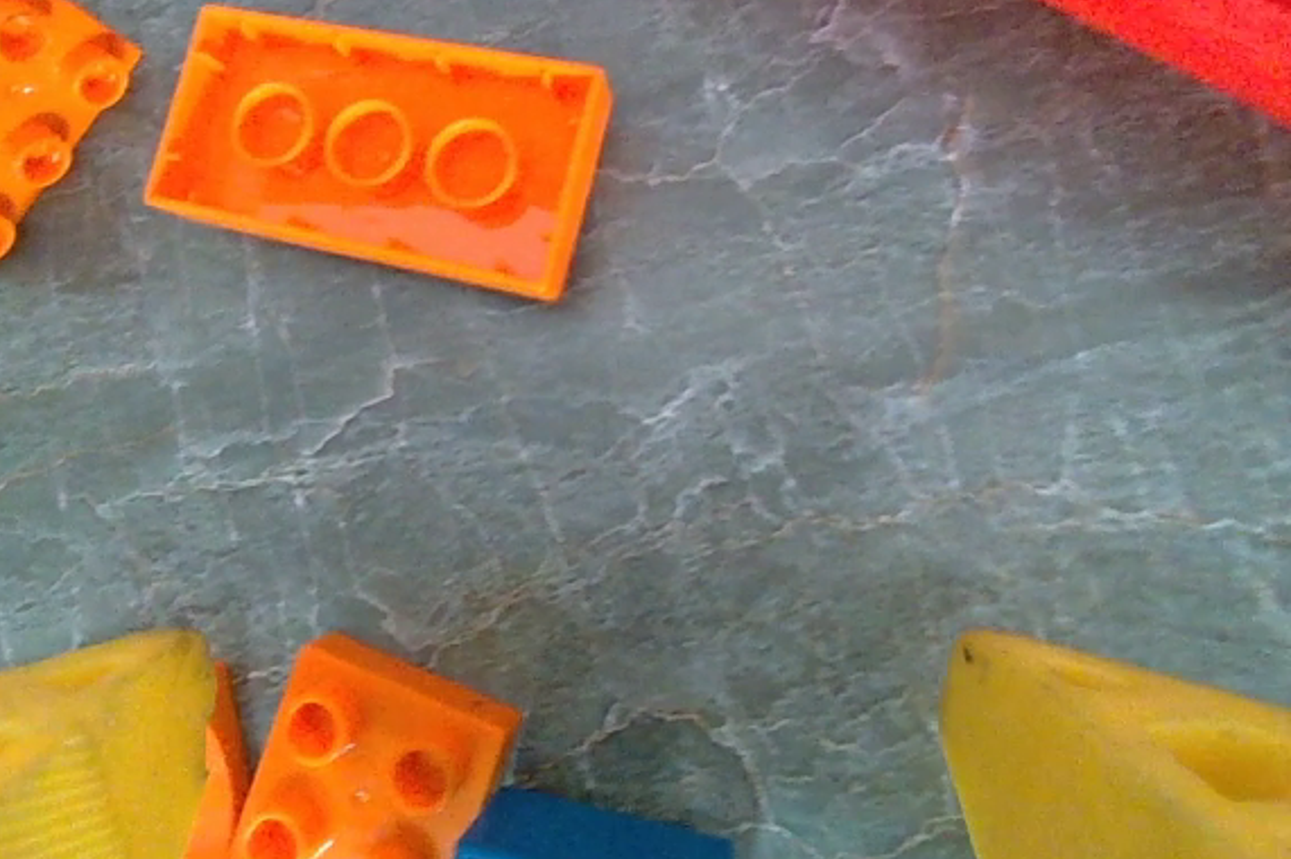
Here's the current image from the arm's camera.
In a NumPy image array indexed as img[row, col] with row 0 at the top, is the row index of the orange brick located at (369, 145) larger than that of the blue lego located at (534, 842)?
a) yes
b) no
b

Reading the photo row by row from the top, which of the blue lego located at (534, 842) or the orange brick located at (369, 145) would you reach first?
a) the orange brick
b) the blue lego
a

